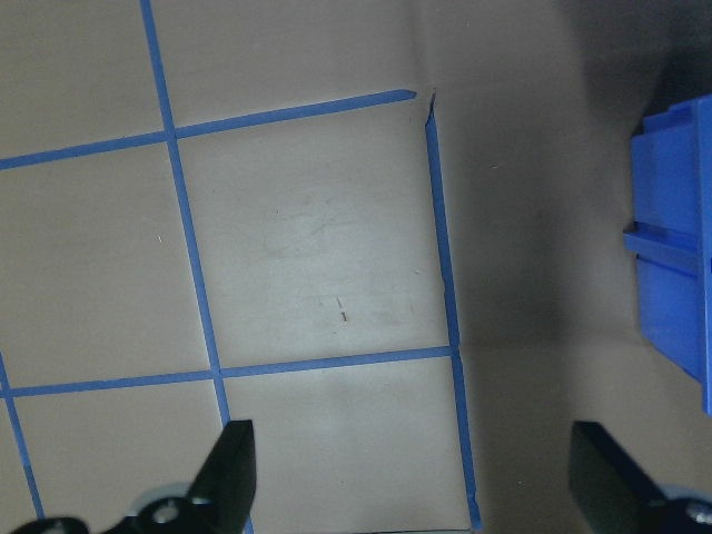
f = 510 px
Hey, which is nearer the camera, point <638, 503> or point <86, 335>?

Point <638, 503> is the nearer one.

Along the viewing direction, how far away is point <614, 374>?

Somewhere near 46.7 cm.

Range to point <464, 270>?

It's roughly 46.8 cm from the lens.

